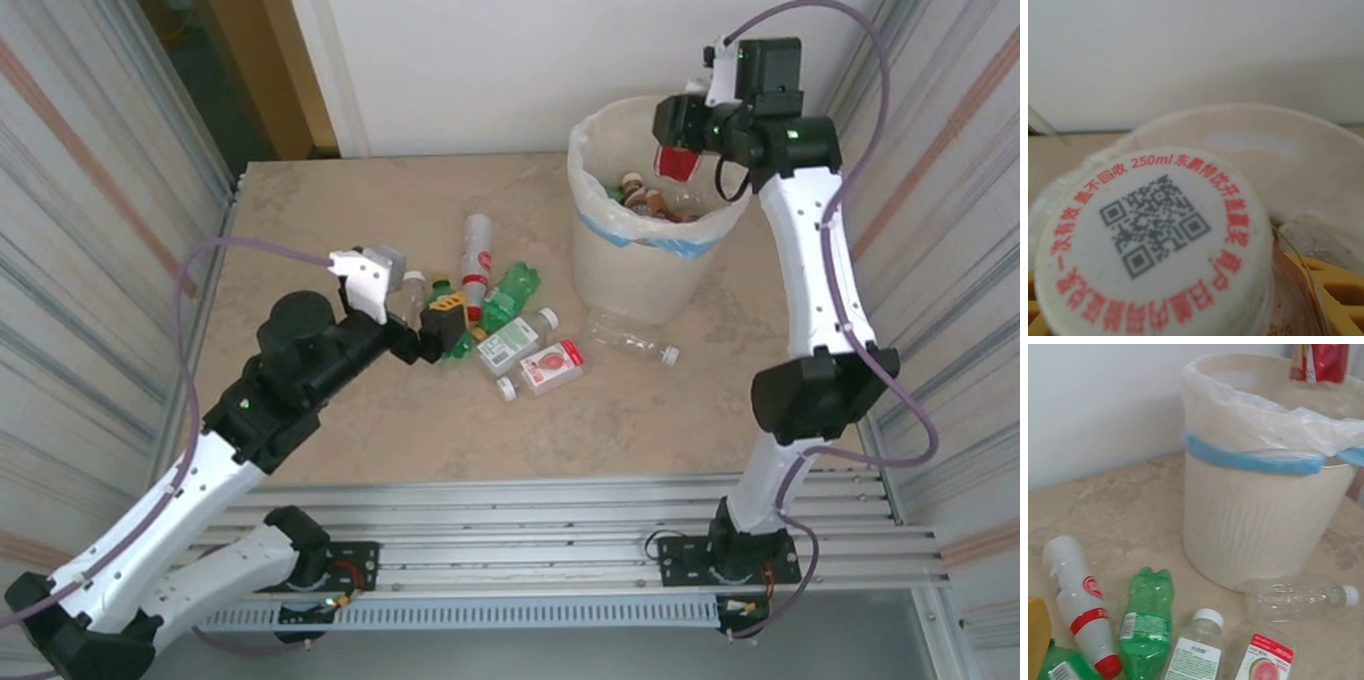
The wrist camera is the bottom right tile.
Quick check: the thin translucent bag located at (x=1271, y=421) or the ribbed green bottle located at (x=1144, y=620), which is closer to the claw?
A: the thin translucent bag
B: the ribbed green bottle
A: the thin translucent bag
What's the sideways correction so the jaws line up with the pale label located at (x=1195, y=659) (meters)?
Left: 0.017 m
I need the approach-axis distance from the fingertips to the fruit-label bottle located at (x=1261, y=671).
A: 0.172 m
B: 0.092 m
A: 0.172 m
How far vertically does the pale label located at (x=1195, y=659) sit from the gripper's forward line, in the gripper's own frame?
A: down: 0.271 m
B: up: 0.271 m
A: down: 0.271 m
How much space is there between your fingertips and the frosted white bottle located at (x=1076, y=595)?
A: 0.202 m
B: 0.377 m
B: 0.377 m
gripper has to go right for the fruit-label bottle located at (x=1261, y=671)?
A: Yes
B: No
A: Yes
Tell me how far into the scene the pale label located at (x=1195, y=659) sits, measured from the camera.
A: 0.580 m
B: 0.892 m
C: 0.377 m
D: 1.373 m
C: 0.377 m
